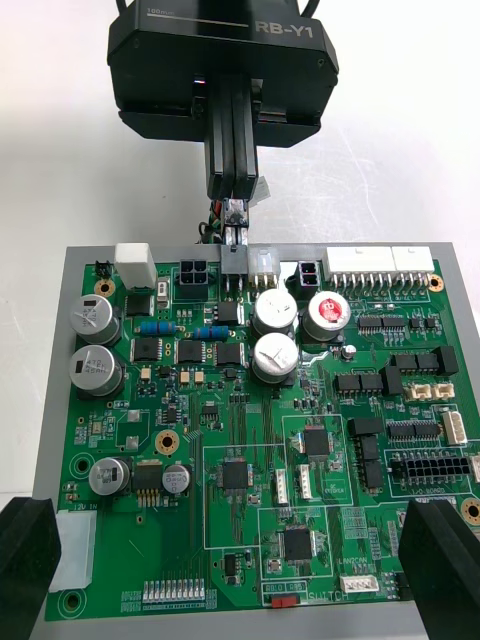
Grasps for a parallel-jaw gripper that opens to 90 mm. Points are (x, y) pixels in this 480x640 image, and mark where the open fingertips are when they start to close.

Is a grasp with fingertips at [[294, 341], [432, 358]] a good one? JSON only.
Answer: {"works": false, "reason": "finger_hits_object"}

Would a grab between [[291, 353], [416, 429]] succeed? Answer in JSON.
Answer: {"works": false, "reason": "finger_hits_object"}

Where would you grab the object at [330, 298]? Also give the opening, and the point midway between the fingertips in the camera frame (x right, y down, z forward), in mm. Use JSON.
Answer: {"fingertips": [[229, 304], [347, 371]], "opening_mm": 58, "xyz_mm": [23, 7, 171]}

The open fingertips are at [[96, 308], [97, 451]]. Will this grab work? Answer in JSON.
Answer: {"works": false, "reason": "blocked"}

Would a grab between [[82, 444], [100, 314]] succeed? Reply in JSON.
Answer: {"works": false, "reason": "blocked"}

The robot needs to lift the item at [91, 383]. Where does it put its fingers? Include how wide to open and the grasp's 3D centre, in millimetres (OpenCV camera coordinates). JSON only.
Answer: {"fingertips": [[22, 385], [179, 368]], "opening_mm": 64, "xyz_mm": [-54, 23, 161]}

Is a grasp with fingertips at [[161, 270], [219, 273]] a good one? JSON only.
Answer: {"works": false, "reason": "finger_hits_object"}

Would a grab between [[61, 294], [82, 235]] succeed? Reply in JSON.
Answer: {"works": false, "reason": "misses"}

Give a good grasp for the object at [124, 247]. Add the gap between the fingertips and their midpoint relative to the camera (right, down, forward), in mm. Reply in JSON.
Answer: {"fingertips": [[97, 269], [180, 278]], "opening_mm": 38, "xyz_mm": [-43, -21, 177]}

